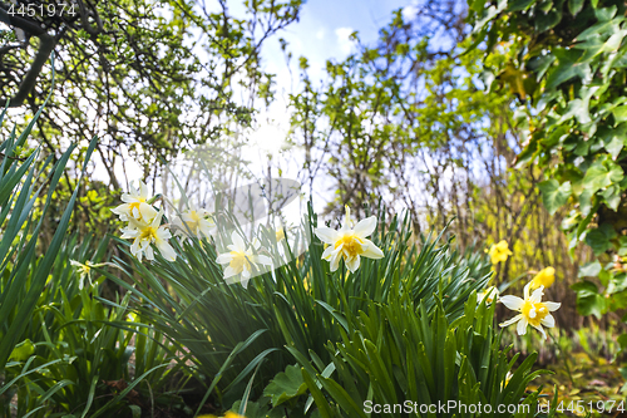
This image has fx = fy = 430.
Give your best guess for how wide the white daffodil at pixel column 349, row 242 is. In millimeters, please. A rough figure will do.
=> 83
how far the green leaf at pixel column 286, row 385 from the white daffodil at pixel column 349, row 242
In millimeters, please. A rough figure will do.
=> 192
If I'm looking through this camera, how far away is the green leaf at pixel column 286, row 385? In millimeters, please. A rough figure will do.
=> 522
